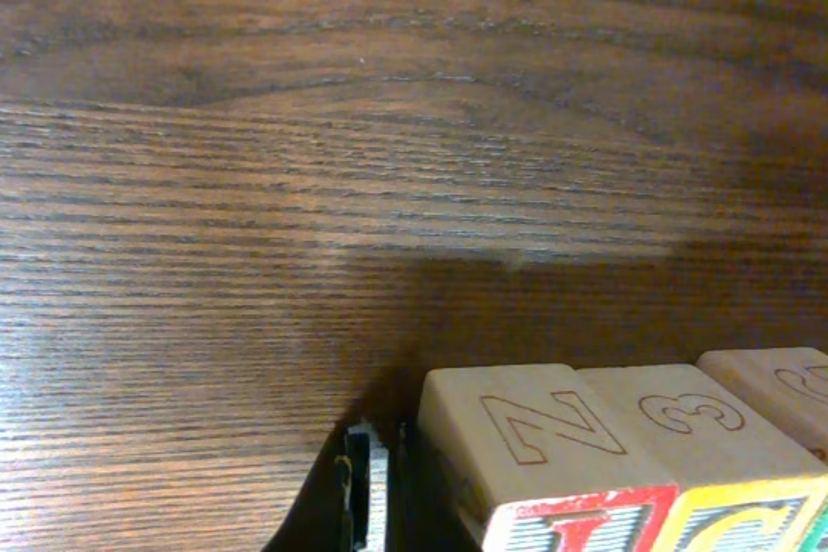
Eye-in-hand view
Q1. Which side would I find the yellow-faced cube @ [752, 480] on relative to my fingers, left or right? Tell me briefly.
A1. The lateral correction needed for the yellow-faced cube @ [752, 480] is to the right.

